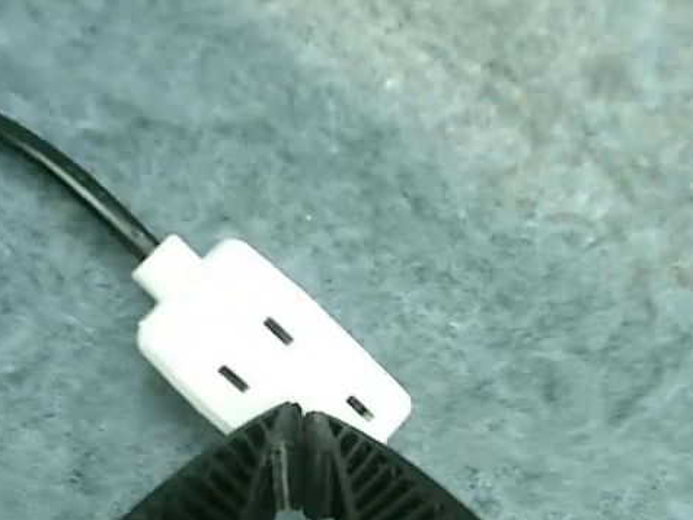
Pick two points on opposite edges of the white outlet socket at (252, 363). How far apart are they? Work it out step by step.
True size: about 3.1 cm
Opposite edges: (202, 414), (314, 302)
Apparent size = sqrt((314 - 202)^2 + (414 - 302)^2) = 158 px
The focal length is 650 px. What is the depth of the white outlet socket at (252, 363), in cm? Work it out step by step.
Distance from the camera = focal length * true size / apparent size = 650 * 3.1 / 158 = 12.8 cm
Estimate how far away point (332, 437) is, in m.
0.115
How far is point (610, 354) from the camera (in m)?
0.143
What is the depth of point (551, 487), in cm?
15.6
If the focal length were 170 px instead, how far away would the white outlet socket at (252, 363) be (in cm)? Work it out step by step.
Distance from the camera = focal length * true size / apparent size = 170 * 3.1 / 158 = 3.3 cm
